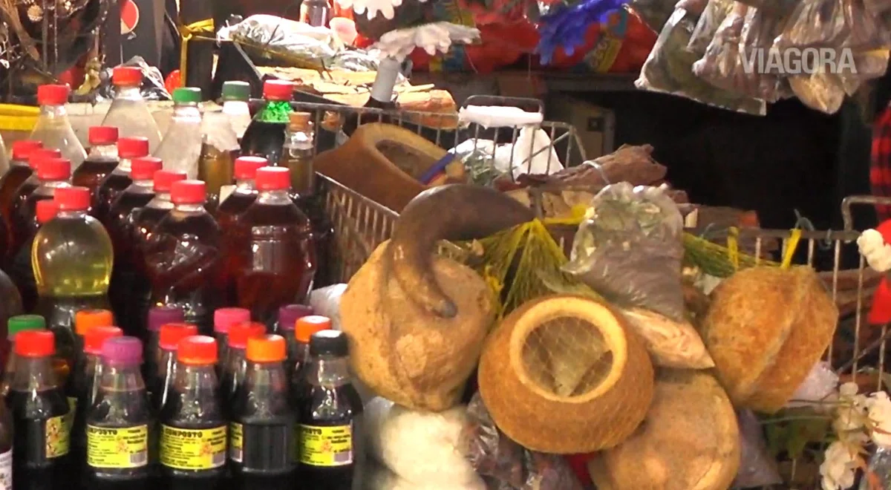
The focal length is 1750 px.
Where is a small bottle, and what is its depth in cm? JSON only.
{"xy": [187, 257], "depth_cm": 153.7}
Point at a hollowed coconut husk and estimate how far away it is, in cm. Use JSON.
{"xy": [566, 375], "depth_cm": 140.8}
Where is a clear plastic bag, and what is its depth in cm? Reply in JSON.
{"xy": [631, 249], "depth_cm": 138.8}
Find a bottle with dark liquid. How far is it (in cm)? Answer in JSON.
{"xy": [125, 242], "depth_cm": 162.5}
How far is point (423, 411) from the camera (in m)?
1.431
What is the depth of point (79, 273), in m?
1.533
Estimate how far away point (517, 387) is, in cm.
134.0
